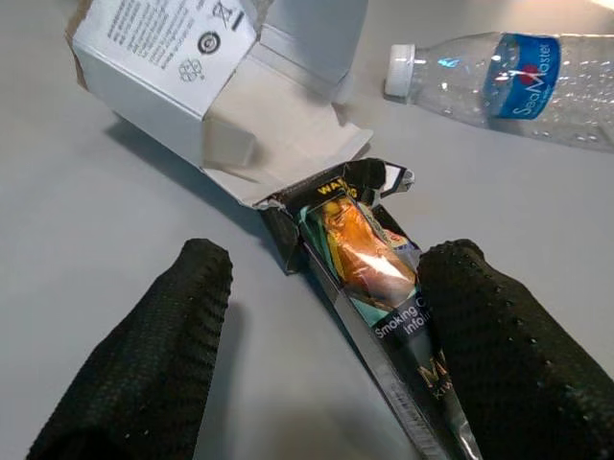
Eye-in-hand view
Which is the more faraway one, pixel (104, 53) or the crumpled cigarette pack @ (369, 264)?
pixel (104, 53)
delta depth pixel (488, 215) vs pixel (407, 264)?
66 mm
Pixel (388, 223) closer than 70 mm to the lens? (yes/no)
no
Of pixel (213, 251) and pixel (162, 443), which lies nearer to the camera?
pixel (162, 443)
